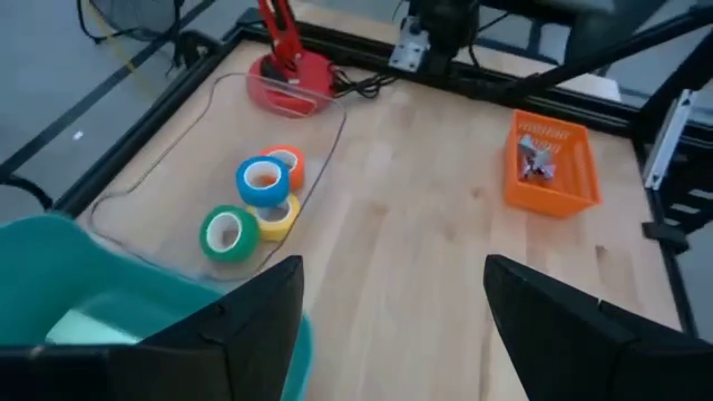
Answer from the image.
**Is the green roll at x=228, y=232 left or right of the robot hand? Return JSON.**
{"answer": "left"}

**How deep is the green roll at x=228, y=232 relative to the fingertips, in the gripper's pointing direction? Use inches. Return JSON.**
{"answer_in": 10.7}

